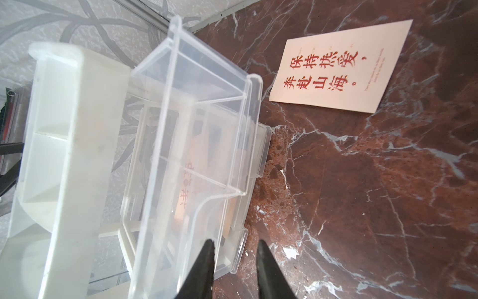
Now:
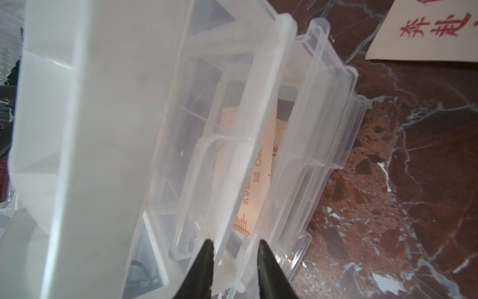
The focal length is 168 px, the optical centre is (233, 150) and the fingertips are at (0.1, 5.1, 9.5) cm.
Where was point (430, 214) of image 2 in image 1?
[305, 200]
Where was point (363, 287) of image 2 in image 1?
[279, 259]
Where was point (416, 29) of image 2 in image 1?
[290, 83]
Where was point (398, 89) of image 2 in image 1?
[285, 120]
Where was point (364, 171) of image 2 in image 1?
[274, 176]
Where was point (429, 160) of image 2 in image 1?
[302, 165]
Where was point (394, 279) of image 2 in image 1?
[293, 248]
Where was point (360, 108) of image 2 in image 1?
[269, 134]
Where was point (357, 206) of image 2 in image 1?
[272, 201]
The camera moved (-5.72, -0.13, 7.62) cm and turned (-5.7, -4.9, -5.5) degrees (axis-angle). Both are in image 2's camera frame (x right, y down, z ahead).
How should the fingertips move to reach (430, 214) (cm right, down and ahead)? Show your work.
Same point in image 1: (305, 200)
Lens distortion: small
Corrected for the turn = (305, 200) rotated by (5.7, 4.9, 5.5) degrees = (316, 191)
Disparity in x = 316 - 430 = -114 px
Pixels from centre = 316 - 233 = 83 px
Depth = (focal length * move right - pixels from centre * move ahead) / disparity = (168 * (-5.72) - 83 * 7.62) / (-114) = (-960.96 - 632.46) / (-114) = -1593.42 / (-114) = 14.0 cm
Right of the camera ~ 16.4 cm
Down from the camera ~ 4.9 cm
Offset = (right, down, depth) - fingertips = (16.4, 4.9, 14.0) - (0.1, 5.1, 9.5) = (16.3, -0.2, 4.5) cm
Between the fingers? no
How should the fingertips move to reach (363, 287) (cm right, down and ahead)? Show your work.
Same point in image 1: (279, 259)
Lens distortion: small
Corrected for the turn = (279, 259) rotated by (5.7, 4.9, 5.5) degrees = (282, 243)
Disparity in x = 282 - 363 = -81 px
Pixels from centre = 282 - 233 = 49 px
Depth = (focal length * move right - pixels from centre * move ahead) / disparity = (168 * (-5.72) - 49 * 7.62) / (-81) = (-960.96 - 373.38) / (-81) = -1334.34 / (-81) = 16.5 cm
Right of the camera ~ 12.9 cm
Down from the camera ~ 12.6 cm
Offset = (right, down, depth) - fingertips = (12.9, 12.6, 16.5) - (0.1, 5.1, 9.5) = (12.8, 7.5, 7.0) cm
Between the fingers? no
